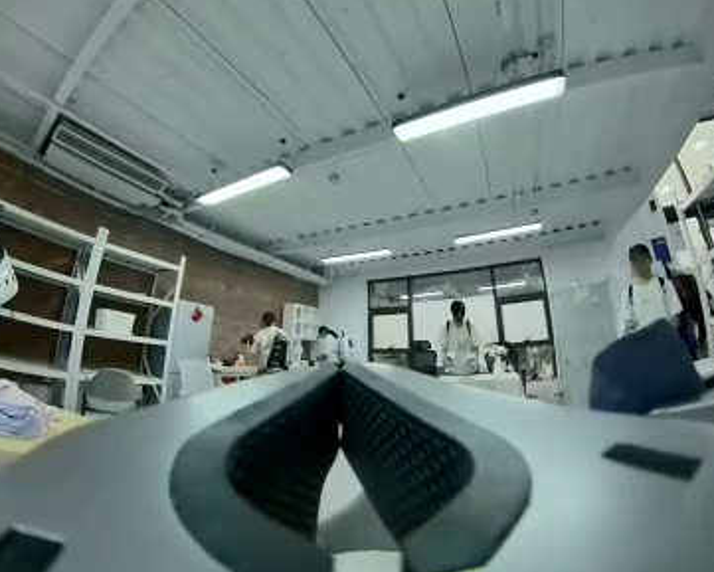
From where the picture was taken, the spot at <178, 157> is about 2.6m away.
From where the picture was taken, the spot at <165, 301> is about 3.0m away.
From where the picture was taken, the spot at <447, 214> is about 3.9m away.
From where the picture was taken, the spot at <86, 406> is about 1.9m away.
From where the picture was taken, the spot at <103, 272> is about 2.8m away.
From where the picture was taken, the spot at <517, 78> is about 1.6m away.
